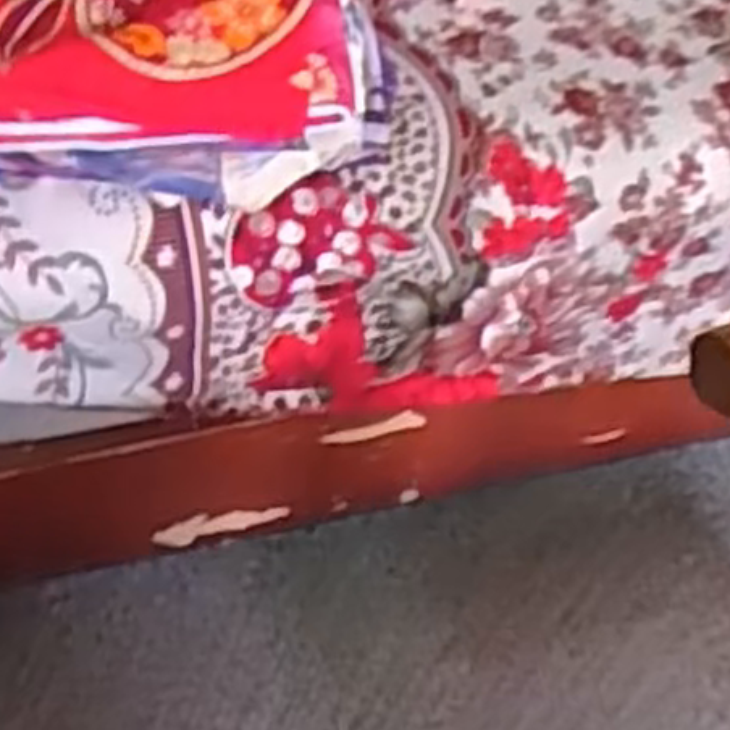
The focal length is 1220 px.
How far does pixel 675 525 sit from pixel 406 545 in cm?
24.4

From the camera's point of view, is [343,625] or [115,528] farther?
[343,625]

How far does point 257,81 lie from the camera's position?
0.557 m

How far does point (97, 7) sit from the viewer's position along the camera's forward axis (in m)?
0.555

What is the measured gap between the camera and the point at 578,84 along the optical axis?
2.325 ft

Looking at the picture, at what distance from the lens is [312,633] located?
0.997m

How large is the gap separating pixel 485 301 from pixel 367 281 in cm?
8.5

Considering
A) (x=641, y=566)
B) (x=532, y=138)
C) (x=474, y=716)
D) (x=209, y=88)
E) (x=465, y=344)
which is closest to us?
(x=209, y=88)

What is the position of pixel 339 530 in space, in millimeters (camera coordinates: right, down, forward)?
(-22, 140, 1050)

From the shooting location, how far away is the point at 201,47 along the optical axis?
21.80 inches

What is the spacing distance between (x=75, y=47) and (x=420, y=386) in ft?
1.113

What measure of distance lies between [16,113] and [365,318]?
0.236 meters

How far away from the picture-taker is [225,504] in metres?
0.830

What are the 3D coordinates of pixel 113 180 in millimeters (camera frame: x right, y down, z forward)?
(-127, -93, 608)

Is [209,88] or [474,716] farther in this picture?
[474,716]

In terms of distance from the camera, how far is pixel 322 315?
2.253 feet

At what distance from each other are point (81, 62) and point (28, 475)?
292 mm

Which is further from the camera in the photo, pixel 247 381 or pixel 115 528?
pixel 115 528

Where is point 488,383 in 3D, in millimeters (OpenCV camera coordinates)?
(81, 12, 814)

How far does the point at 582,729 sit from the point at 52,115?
0.669 meters

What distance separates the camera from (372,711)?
971 mm

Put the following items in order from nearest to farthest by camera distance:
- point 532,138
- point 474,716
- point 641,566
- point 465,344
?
point 532,138, point 465,344, point 474,716, point 641,566

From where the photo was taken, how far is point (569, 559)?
1.073 metres
